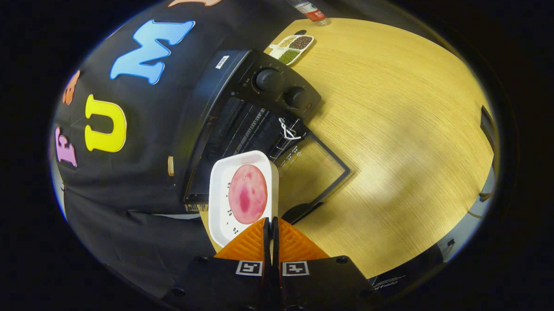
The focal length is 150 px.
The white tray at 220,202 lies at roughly 21.9 centimeters from the camera.
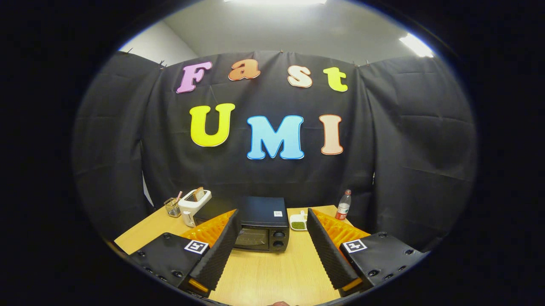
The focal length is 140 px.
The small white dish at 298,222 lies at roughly 62.3 centimeters from the camera.
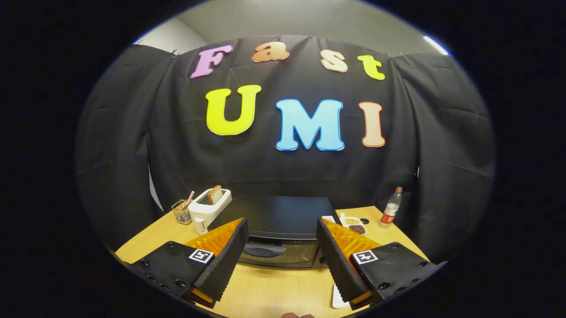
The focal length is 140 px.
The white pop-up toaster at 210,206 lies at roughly 38.9 centimeters from the camera.
